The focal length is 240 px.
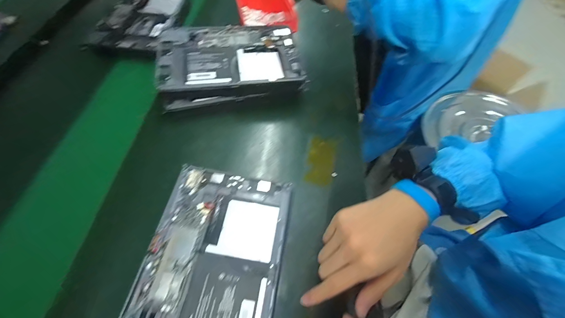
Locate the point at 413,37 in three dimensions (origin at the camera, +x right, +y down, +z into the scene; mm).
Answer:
(196, -182, 363)

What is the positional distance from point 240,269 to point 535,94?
1.596 meters

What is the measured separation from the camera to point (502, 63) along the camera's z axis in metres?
1.141

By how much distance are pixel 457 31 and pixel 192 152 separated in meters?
0.440

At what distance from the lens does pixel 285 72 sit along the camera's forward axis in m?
0.445

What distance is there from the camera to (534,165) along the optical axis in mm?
265

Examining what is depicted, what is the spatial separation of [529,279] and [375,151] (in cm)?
72.3

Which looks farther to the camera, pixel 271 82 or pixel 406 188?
pixel 271 82

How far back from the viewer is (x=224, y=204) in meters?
0.349

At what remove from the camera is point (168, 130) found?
16.15 inches

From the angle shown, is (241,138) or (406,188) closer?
(406,188)

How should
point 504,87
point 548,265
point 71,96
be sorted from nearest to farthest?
point 548,265 → point 71,96 → point 504,87

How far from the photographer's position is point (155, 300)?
11.15 inches

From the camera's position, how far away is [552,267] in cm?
17.4

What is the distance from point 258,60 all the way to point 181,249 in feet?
1.119

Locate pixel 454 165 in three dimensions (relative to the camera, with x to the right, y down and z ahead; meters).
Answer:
(0.221, 0.008, 0.312)

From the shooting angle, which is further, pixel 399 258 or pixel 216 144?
pixel 216 144

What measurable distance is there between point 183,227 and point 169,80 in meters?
0.247

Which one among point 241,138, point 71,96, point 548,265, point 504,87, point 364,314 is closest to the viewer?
point 548,265

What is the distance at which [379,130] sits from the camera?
0.821 m

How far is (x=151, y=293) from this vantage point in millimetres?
287

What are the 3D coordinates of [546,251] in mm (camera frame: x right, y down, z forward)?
(217, 76, 199)

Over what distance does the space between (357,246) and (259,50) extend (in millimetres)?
388
